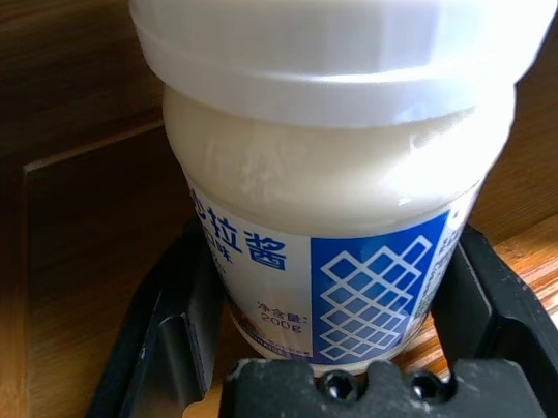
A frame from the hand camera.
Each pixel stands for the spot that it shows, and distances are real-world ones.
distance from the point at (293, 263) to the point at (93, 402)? 0.037 m
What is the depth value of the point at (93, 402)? 0.062 m
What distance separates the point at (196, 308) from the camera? 0.075 m
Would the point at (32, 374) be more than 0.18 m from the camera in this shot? no
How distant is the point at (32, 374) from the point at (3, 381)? 0.008 m
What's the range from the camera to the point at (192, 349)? 0.074 m
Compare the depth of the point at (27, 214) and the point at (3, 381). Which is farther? the point at (27, 214)
